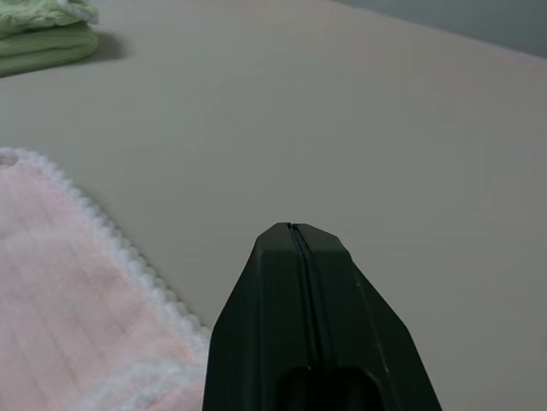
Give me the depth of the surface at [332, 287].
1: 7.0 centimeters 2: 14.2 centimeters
1
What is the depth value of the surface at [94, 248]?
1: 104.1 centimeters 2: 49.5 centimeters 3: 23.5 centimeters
3
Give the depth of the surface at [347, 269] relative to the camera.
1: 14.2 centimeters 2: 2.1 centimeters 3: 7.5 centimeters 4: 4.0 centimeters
3
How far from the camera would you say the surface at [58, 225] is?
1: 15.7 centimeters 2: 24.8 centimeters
2
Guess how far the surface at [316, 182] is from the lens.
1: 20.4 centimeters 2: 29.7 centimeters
2
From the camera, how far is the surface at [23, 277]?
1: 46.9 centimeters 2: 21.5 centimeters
2
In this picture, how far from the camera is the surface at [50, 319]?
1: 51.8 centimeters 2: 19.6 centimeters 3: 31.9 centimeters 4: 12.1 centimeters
2
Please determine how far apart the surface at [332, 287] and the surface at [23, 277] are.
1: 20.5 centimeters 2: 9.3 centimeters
1
